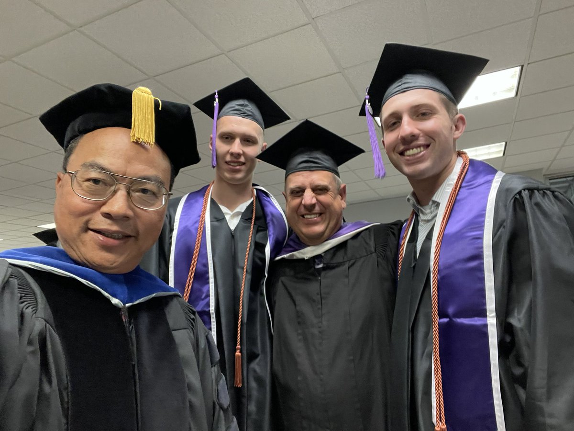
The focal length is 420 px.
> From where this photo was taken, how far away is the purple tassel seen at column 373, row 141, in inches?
44.8 in
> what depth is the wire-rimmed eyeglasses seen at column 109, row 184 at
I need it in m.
0.672 m
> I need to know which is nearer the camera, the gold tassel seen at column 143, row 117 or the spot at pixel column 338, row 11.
the gold tassel seen at column 143, row 117
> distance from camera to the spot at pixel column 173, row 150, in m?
0.775 m
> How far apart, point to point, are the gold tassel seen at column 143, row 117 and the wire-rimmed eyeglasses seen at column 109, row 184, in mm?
127 mm
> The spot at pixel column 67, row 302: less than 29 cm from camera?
no
